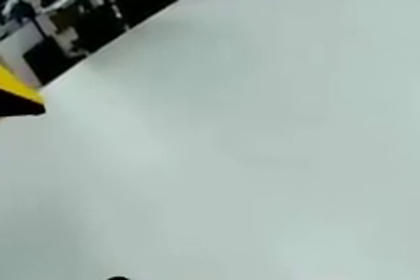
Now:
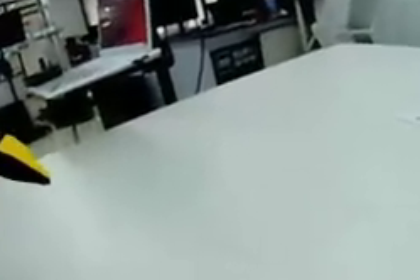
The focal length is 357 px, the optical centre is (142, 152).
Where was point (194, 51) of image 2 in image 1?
out of view
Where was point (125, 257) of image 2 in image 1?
[167, 164]
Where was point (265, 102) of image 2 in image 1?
out of view
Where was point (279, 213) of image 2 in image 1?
[369, 73]
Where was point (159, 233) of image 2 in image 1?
[210, 124]
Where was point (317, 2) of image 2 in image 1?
out of view
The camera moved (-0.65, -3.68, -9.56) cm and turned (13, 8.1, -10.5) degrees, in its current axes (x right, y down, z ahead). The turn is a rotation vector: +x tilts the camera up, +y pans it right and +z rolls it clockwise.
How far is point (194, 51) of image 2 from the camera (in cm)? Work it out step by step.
In image 1: out of view, so can't triangulate
Depth ≈ 206.0 cm
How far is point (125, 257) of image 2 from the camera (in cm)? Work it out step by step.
In image 1: (167, 164)
Lens distortion: small
With the camera's turn undone = (167, 164) rotated by (-13, -8.1, 10.5) degrees = (106, 247)
Shift in x = 106 - 125 = -19 px
Pixels from centre = 106 - 142 = -36 px
Depth = (focal length · move right - pixels from centre · move ahead) / shift = (357 · (-0.65) - (-36) · (-9.56)) / (-19) = (-232.05 - 344.16) / (-19) = -576.21 / (-19) = 30.3 cm
